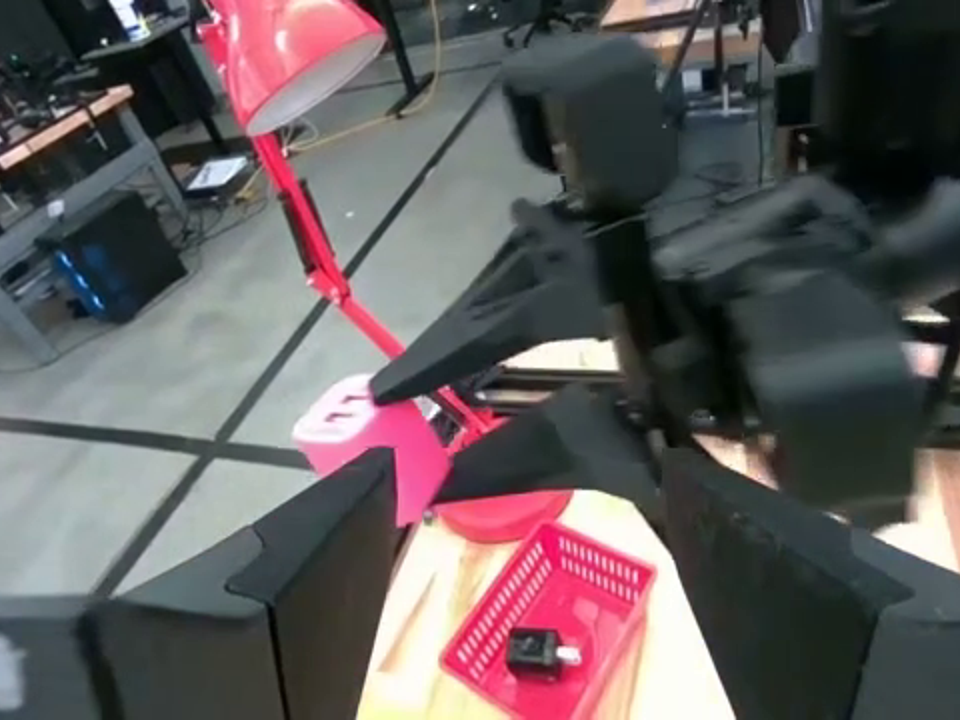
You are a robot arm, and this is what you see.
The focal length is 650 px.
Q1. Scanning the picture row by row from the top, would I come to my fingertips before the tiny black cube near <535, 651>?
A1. yes

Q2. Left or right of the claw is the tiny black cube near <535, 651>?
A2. right

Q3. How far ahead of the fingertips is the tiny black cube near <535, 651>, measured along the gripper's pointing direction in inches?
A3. 12

